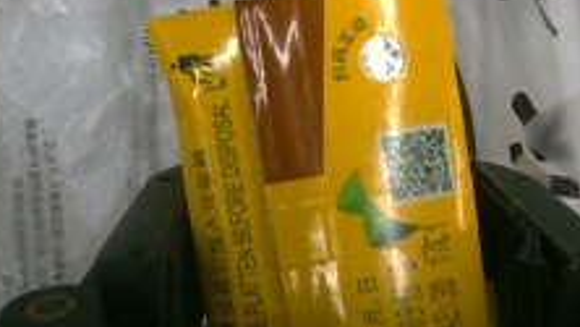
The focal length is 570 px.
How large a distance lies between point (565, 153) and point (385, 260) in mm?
98

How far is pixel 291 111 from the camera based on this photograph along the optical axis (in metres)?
0.07

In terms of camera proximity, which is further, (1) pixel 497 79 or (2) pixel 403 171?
(1) pixel 497 79

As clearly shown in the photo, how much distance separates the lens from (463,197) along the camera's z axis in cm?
6.6

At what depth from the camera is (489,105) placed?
0.597ft

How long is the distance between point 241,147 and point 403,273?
2.5 cm

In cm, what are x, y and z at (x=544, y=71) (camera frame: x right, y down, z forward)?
(7.8, -2.8, 17.3)

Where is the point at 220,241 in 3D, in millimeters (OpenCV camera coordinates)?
(-8, 9, 67)

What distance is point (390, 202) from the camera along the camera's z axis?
0.07m

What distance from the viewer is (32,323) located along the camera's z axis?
63 millimetres

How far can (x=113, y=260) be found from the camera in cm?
6.8

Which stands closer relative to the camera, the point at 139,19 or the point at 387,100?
the point at 387,100

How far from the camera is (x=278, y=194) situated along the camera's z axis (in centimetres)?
6.5

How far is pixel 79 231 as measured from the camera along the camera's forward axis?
0.18 m

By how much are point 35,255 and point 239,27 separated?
0.14 metres

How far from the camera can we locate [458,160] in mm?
66

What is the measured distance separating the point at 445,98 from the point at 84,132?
137 mm

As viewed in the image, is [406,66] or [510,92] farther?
[510,92]

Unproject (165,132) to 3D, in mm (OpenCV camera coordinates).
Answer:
(-39, -10, 180)

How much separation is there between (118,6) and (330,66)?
0.431 ft
